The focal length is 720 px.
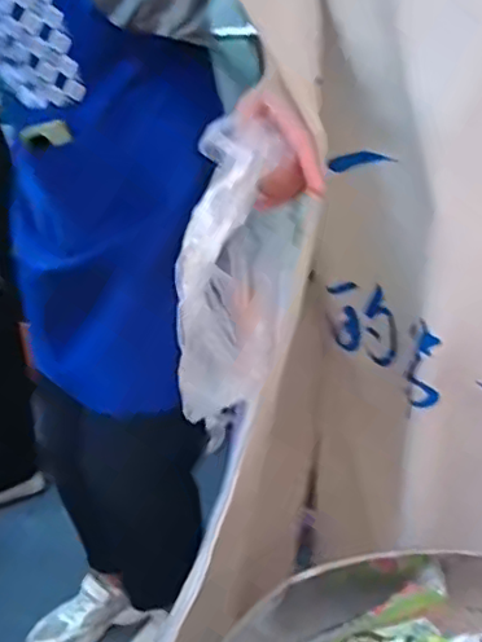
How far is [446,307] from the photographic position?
31.76 inches

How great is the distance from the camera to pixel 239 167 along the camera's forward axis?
0.57 m

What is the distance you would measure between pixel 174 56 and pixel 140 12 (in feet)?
0.20

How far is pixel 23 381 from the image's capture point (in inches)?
66.37

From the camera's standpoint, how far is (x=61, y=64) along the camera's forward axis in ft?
2.75

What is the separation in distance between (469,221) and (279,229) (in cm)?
22.6

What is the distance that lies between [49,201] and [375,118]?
1.336 ft

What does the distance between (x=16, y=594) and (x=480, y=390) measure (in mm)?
1004

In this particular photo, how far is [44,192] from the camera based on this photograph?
913 mm

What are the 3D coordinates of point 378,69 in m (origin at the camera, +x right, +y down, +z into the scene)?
(0.148, -0.270, 0.802)

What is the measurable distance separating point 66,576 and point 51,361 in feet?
2.05

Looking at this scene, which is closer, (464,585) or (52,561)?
(464,585)

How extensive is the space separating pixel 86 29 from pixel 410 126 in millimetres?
373

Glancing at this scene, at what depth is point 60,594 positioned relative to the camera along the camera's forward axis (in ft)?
4.45

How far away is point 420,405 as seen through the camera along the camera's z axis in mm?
829

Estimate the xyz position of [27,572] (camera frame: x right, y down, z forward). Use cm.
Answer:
(-42.4, 50.1, 139.6)

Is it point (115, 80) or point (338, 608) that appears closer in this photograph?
point (338, 608)

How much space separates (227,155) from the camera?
1.863 ft

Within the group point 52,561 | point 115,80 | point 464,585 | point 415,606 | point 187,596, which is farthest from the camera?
point 52,561

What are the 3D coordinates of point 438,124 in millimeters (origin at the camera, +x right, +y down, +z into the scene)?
(209, -207, 785)

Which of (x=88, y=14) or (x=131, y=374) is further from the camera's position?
(x=131, y=374)

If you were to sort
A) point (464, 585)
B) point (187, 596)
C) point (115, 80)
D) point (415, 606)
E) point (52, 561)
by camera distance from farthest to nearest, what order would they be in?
1. point (52, 561)
2. point (115, 80)
3. point (187, 596)
4. point (464, 585)
5. point (415, 606)

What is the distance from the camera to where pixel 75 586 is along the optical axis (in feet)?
4.48
